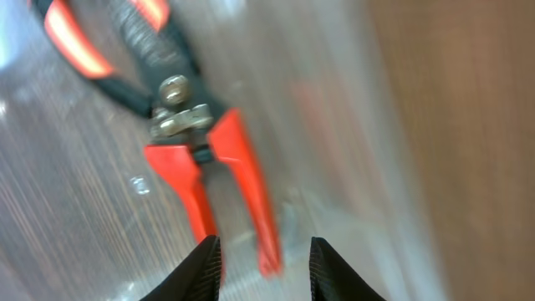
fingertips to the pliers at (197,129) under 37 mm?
no

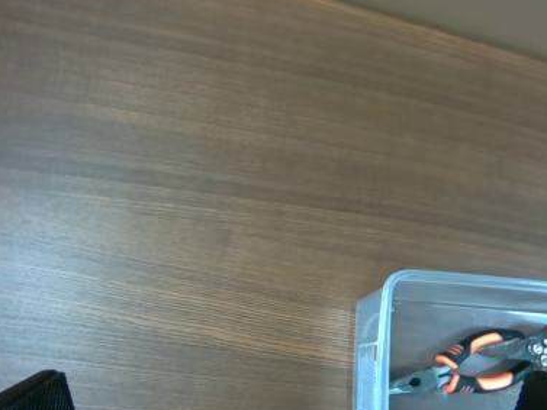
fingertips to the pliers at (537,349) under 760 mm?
yes

